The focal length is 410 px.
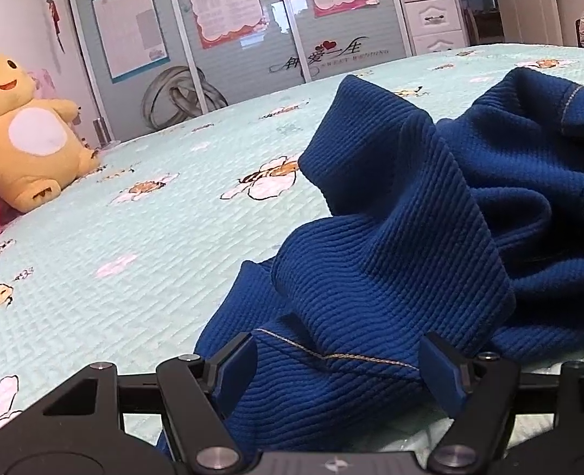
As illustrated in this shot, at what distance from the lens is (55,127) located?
3.785 ft

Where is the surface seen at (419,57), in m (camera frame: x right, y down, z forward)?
(0.508, -0.741, 1.485)

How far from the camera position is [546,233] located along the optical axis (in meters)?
0.163

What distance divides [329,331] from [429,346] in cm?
5.2

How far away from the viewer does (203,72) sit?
93.44 inches

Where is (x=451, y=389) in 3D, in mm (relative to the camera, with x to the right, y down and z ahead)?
(40, 39, 93)

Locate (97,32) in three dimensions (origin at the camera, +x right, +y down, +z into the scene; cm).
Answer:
(-130.0, -131.9, 217.6)

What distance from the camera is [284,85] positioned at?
95.89 inches

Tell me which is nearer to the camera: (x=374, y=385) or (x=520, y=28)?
(x=374, y=385)

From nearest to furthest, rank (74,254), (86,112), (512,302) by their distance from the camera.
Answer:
(512,302) → (74,254) → (86,112)

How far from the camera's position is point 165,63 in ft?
7.613

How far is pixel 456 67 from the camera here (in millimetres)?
1065

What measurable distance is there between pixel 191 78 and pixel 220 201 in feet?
7.111

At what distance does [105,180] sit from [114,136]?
172.3 cm

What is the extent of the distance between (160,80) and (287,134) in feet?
6.497

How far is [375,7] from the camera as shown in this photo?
2213 millimetres

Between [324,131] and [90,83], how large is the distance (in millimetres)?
2661

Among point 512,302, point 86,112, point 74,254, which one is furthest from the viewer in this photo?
point 86,112

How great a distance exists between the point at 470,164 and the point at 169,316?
0.769ft

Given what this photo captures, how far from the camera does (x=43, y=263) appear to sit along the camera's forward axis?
0.519 m

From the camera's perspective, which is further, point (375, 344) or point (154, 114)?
point (154, 114)

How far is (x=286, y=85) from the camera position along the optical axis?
2440 mm

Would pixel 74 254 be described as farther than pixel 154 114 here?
No
